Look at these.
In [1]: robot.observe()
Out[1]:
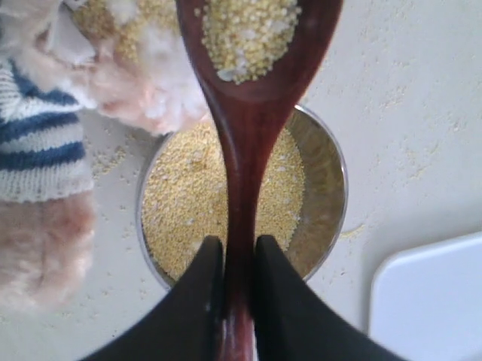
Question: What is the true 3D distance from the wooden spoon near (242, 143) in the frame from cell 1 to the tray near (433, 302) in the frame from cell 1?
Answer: 40.1 cm

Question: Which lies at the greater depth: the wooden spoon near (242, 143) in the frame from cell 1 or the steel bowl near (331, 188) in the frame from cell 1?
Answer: The steel bowl

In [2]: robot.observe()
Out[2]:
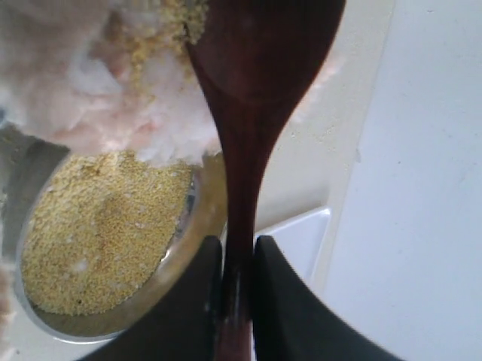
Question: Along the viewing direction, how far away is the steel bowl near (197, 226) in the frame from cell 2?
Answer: 26.4 cm

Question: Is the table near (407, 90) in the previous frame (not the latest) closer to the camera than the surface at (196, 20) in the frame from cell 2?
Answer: No

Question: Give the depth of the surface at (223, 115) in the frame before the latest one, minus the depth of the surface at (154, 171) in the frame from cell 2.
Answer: -12.7 cm

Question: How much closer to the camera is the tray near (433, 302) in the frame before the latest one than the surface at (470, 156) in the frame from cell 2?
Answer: 8.6 cm

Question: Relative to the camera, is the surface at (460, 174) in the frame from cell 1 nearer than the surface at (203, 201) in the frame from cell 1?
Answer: No

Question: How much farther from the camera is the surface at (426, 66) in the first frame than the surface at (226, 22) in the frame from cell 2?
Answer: 23.7 cm

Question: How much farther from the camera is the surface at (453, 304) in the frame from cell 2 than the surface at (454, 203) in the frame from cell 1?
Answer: 17.0 cm

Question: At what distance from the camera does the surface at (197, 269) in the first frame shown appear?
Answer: 9.3 cm

